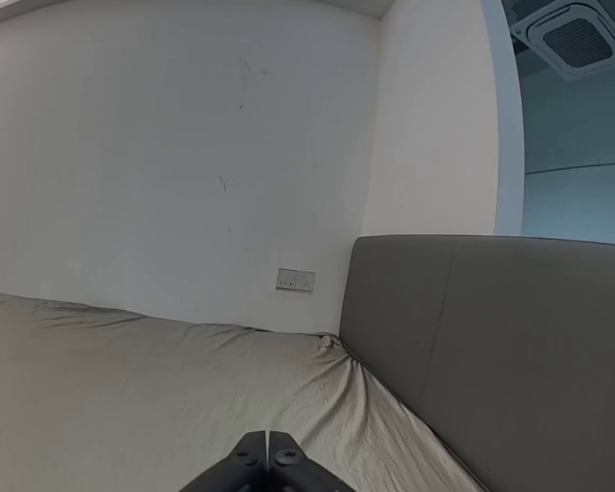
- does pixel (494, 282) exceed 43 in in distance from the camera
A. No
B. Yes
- A.
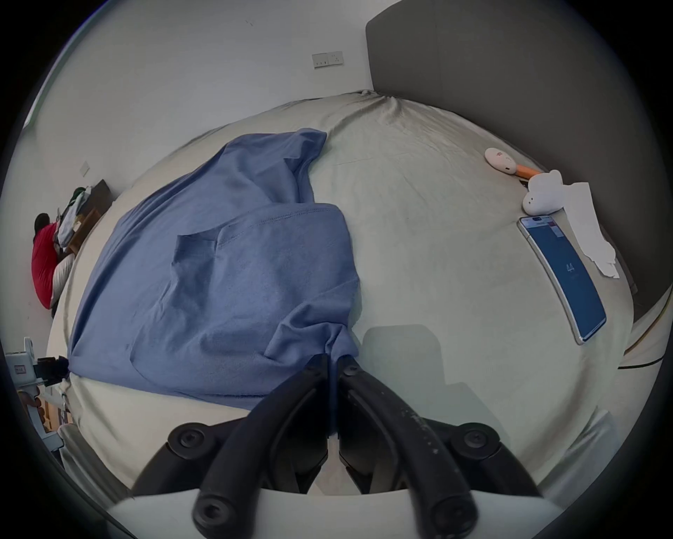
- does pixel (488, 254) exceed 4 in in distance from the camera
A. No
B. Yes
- B.
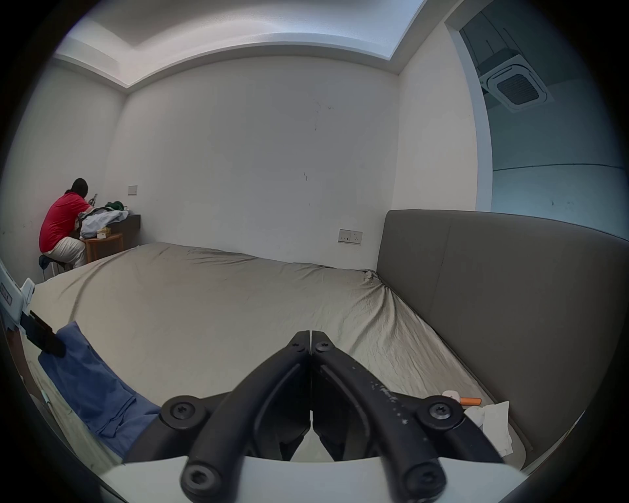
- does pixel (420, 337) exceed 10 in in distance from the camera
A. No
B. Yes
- B.
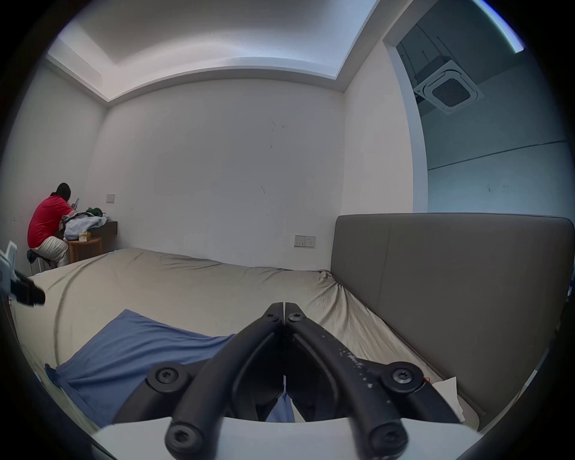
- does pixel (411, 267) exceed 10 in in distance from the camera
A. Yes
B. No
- A.
